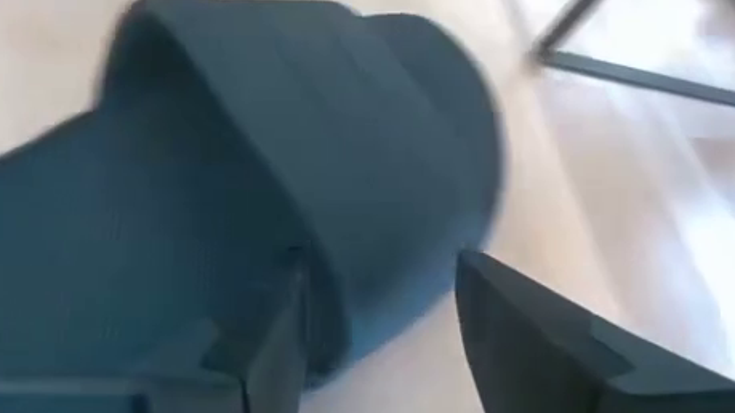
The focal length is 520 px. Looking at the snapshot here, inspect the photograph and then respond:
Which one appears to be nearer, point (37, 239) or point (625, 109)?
point (37, 239)

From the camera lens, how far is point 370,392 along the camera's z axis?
5.87 inches

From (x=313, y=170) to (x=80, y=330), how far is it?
0.187 ft

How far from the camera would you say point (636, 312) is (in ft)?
0.670

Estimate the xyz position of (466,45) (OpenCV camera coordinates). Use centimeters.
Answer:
(4.6, -7.5, 24.5)

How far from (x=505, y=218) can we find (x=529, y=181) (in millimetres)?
25

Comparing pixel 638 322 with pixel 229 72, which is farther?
pixel 638 322

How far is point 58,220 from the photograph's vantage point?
10.9 cm

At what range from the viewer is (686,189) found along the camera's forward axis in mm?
255

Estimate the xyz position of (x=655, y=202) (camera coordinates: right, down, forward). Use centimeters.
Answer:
(12.9, -0.2, 24.1)

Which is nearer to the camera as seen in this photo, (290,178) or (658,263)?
(290,178)

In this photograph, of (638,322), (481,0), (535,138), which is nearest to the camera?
(638,322)

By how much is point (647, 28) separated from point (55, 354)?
0.347m

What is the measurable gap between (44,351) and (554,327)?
0.305 feet

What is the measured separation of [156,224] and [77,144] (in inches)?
1.14

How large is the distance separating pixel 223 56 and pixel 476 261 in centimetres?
6.4

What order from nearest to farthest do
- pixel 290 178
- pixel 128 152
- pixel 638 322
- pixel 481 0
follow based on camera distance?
pixel 290 178 → pixel 128 152 → pixel 638 322 → pixel 481 0

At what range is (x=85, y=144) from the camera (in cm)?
11.8

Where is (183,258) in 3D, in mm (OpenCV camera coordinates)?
(-40, 11, 111)

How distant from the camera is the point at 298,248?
0.102 meters

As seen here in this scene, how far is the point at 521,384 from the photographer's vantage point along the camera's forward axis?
8.0 cm

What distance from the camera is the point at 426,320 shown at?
16.7 centimetres

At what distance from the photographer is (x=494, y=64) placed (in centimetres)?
24.5
